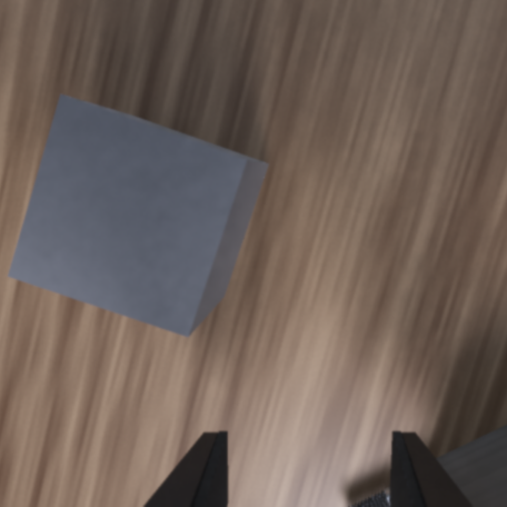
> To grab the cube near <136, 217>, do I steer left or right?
left
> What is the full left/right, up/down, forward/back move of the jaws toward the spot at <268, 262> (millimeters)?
left: 10 / up: 40 / forward: 27
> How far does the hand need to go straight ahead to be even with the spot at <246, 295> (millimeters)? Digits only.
27
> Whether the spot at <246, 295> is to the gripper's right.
No
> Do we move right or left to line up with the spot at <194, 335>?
left
